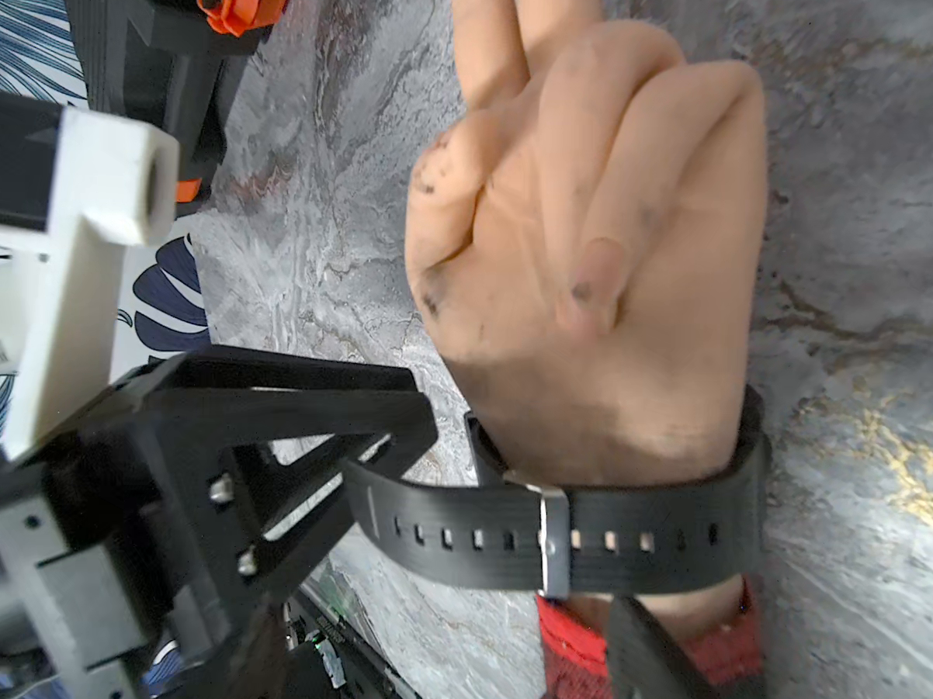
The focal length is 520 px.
What planar move lines the claw up with the watch, no forward motion?
right: 0.011 metres, up: 0.005 metres
How much further along its pointing direction must the tool tip go to reach the level of the watch?
0.016 metres
